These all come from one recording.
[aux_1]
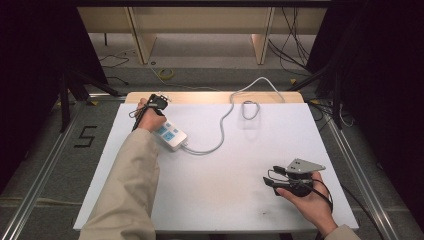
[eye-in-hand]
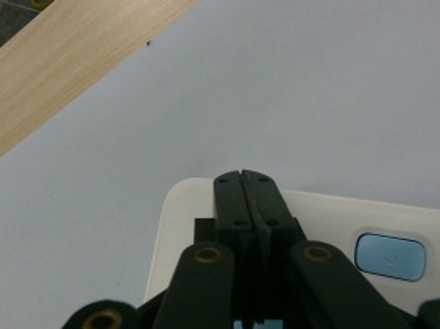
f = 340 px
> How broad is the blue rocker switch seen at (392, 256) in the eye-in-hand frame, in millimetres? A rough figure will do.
about 11 mm
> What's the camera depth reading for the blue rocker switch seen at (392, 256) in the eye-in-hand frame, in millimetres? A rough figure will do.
about 96 mm
